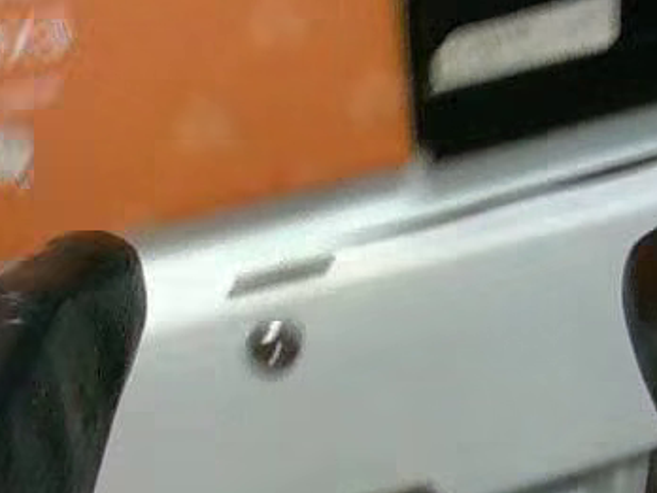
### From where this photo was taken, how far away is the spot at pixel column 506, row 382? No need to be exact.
14 in.

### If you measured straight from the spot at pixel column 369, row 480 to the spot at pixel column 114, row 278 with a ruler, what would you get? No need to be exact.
12 in.

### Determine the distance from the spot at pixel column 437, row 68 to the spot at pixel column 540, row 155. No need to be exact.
3 in.

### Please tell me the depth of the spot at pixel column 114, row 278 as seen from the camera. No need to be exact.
4 in.

